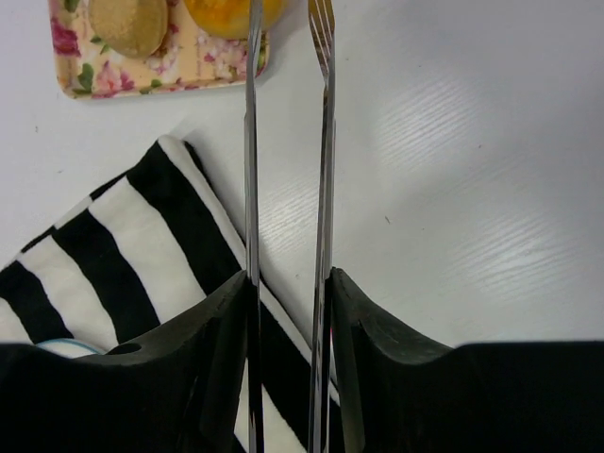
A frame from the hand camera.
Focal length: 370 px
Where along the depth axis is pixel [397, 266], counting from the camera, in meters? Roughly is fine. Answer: Its depth is about 0.30m.
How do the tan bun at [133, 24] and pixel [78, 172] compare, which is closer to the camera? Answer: Looks like the tan bun at [133, 24].
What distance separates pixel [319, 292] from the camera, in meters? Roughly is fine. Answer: It's about 0.30m away.
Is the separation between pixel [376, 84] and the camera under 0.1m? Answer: no
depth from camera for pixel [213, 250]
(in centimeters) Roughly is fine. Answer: Approximately 32cm.
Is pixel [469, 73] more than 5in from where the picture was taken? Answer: yes
